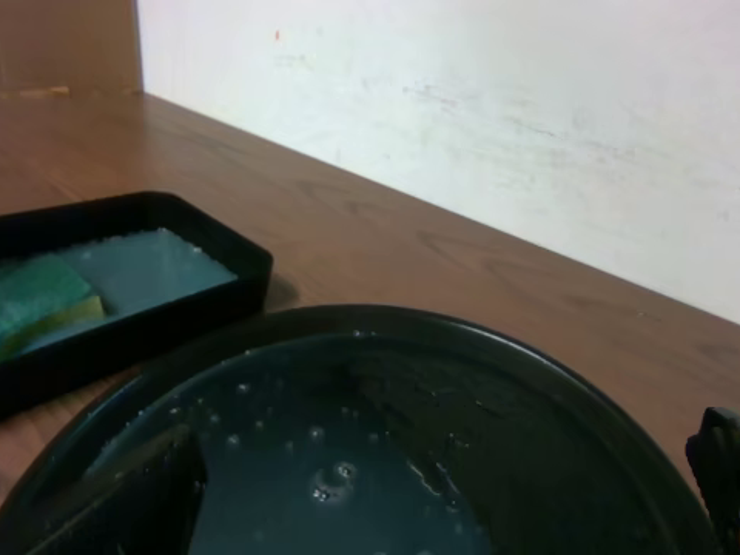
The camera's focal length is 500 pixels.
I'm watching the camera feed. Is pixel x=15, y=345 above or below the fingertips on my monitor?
above
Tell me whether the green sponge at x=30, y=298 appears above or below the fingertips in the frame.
above
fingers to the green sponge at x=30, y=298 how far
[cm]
36.6
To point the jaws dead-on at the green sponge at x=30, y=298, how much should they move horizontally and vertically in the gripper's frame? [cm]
left: 27.6 / down: 8.3
